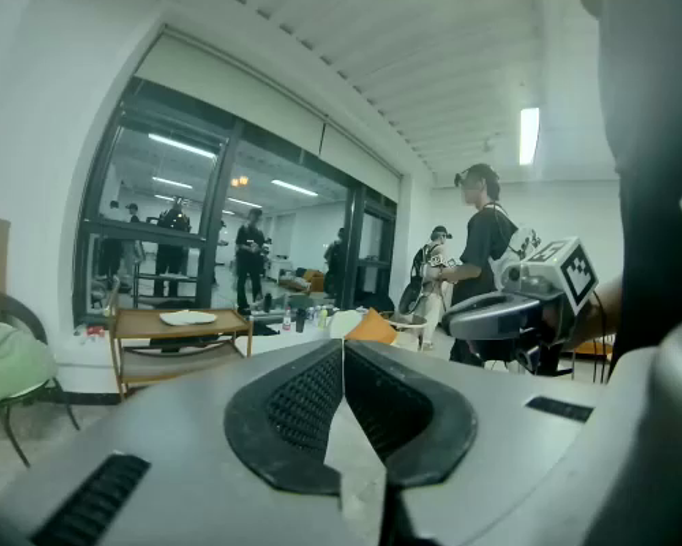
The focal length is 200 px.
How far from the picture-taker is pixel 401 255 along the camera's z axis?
3147 millimetres

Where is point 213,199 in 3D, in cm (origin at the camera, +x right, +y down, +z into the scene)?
(-96.3, -52.5, 132.8)

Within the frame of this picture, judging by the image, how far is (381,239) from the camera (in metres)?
3.072

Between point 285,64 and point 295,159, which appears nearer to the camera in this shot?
point 285,64

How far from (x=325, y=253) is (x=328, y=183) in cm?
89.7

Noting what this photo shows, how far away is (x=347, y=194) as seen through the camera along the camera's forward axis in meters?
2.681

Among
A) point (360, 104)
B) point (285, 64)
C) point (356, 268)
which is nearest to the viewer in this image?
point (285, 64)

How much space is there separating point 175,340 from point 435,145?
3.708 meters

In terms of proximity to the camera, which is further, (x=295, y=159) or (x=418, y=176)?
(x=418, y=176)

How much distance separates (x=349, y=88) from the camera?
1663 millimetres

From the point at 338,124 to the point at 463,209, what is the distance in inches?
102.44

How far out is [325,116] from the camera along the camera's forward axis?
5.916 ft

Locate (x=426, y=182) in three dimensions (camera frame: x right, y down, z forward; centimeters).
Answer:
(157.0, -161.9, 335.0)

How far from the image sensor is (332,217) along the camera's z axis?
2.576m

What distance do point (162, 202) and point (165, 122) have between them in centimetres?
59.2

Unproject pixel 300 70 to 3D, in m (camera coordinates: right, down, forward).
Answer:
(-0.358, -1.767, 1.273)

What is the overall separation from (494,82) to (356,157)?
1.804 meters

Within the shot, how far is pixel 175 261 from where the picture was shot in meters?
1.358

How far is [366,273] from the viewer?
3037mm

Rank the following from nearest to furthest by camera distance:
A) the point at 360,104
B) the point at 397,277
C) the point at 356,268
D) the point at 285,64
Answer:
the point at 285,64
the point at 360,104
the point at 356,268
the point at 397,277

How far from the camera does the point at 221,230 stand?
61.88 inches

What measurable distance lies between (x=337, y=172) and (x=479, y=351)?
247.1 centimetres

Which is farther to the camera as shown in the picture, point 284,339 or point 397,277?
point 397,277
